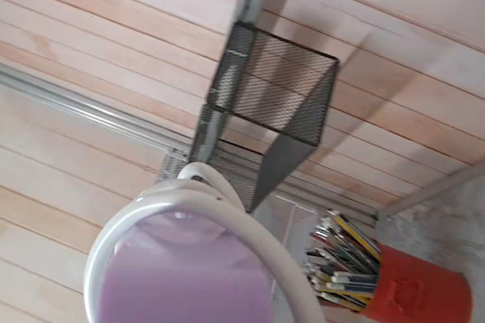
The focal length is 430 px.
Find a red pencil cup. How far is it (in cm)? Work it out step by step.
Location: (420, 302)
Endpoints: (377, 282), (470, 317)
Apparent span = √((470 − 377)² + (317 − 282)²) = 99 px
True span ≈ 11.8 cm
Distance = focal length × true span / apparent span = 430 × 11.8 / 99 = 51.3 cm
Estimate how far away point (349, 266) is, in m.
0.540
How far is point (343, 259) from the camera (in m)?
0.548
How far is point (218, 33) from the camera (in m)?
0.603
